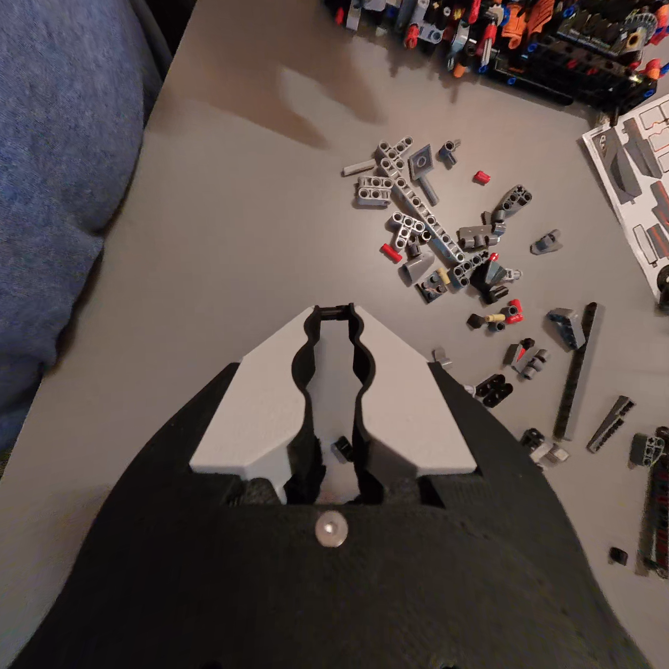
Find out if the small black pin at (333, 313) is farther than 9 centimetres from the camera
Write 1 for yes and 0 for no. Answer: 1
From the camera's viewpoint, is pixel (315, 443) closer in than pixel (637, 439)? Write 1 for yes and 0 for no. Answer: 1
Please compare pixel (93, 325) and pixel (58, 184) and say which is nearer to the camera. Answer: Should be pixel (58, 184).
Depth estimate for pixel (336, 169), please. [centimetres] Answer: Roughly 19.0 centimetres.
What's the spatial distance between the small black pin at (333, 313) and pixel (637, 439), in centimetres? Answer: About 25.1 centimetres apart.
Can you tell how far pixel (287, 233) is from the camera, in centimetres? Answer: Somewhere near 18.3 centimetres.
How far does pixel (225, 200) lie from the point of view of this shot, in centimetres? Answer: It's about 17.9 centimetres away.
